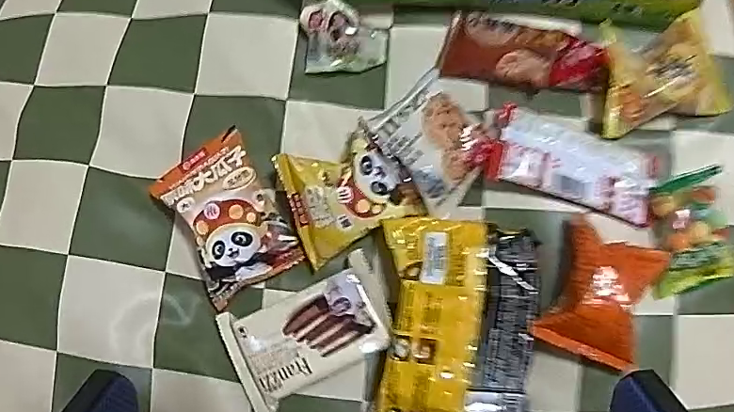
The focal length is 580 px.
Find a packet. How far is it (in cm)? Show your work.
Position in the image: (245, 243)
Endpoints: (190, 155), (261, 280)
Span in the image = sqrt((261 - 190)^2 + (280 - 155)^2) = 144 px
Physical span ≈ 11.4 cm
Distance from the camera = focal length * physical span / span in the image = 580 * 11.4 / 144 = 45.9 cm
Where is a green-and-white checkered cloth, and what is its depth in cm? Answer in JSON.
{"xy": [124, 26], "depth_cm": 48.1}
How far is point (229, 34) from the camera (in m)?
0.480
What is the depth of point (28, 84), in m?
0.465
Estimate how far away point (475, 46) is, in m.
0.458
